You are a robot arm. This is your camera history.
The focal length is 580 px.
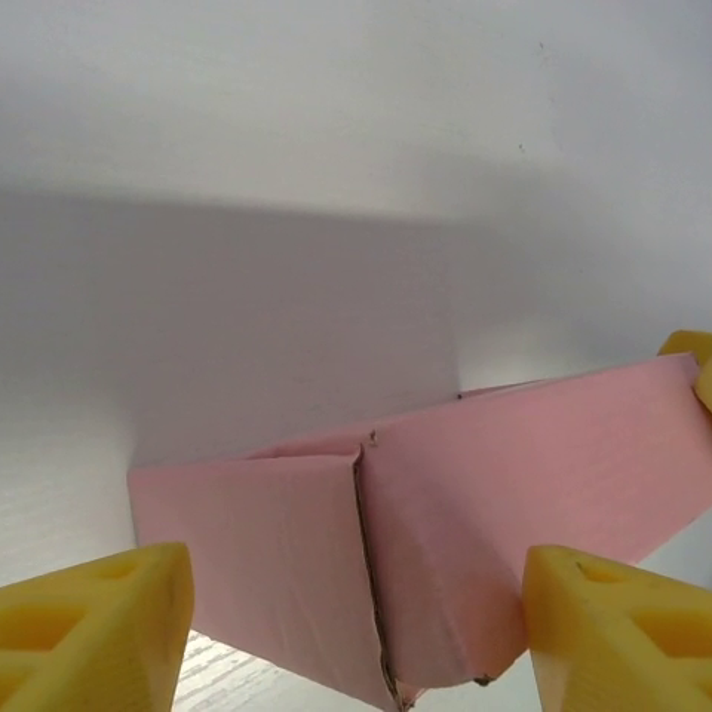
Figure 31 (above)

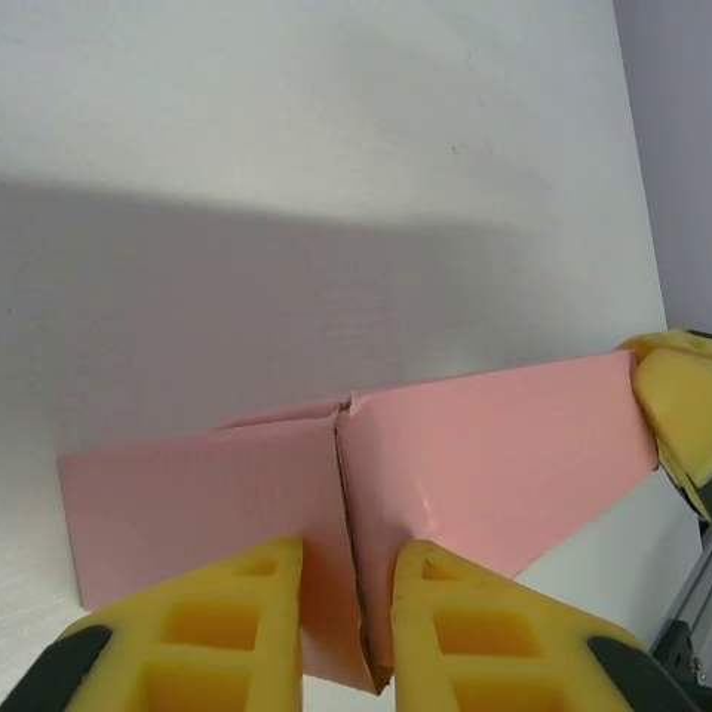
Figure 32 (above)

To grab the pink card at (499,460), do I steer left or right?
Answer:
right
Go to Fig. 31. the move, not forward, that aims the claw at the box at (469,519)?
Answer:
1.9 centimeters to the right, then 0.3 centimeters up
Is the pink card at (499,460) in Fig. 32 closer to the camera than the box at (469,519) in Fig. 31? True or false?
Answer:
false
